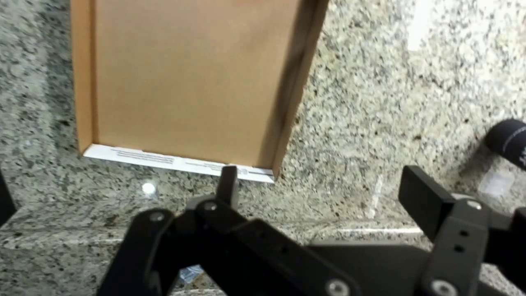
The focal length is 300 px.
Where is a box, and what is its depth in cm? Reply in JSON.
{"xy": [190, 66], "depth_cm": 46.6}
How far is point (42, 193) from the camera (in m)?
0.556
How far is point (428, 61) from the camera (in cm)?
49.9
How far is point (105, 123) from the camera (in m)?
0.499
